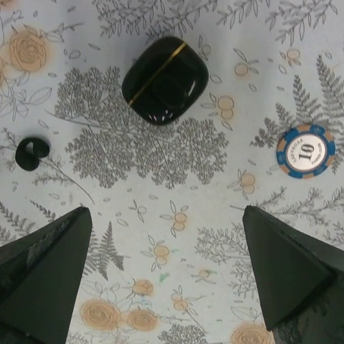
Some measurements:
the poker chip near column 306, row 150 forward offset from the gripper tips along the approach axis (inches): 2.8
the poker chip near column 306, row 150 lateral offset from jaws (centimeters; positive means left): -9.8
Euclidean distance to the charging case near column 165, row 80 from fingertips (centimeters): 8.7
